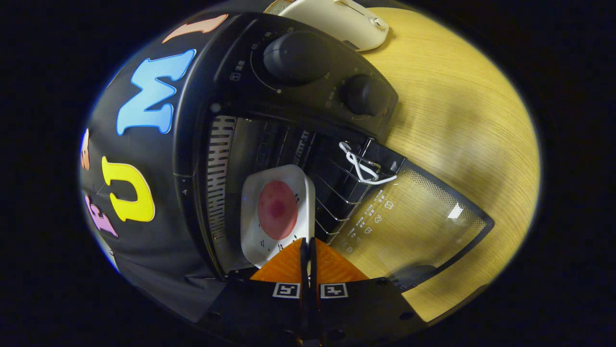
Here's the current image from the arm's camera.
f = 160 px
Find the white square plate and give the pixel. <255, 192>
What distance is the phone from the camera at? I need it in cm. I can't spot any phone.
